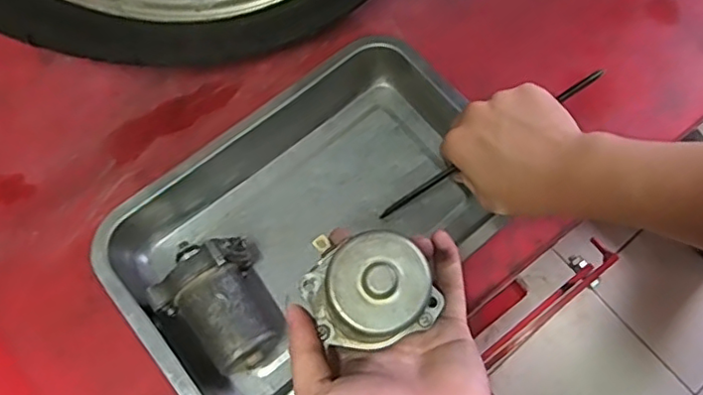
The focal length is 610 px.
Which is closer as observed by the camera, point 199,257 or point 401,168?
point 199,257

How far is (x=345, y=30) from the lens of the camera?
1.960 feet

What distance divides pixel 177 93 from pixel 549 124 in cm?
35.4

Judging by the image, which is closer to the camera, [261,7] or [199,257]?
[199,257]

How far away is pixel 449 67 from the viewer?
579mm

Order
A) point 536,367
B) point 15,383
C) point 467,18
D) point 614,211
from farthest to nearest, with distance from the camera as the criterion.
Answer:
point 536,367 → point 467,18 → point 15,383 → point 614,211

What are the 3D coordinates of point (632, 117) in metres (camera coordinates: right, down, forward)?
(0.263, -0.075, 0.534)

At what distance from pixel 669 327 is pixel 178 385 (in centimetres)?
62.7

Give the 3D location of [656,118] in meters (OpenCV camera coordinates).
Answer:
(0.285, -0.074, 0.530)

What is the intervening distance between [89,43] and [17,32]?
0.156 feet

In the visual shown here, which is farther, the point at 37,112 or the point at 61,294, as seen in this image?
the point at 37,112

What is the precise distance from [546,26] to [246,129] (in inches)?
11.93

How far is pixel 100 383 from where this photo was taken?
0.503 meters

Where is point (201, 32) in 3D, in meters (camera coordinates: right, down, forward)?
(-0.123, -0.139, 0.532)

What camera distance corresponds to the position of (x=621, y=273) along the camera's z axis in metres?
0.781

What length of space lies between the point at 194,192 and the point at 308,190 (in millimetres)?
95

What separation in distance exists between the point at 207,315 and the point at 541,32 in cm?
39.7

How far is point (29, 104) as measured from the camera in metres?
0.596

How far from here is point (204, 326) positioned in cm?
46.0

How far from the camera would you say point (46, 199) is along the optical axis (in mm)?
557

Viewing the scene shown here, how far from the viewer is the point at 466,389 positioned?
0.995 ft

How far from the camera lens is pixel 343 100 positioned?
553 mm

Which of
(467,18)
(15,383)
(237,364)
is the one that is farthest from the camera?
(467,18)
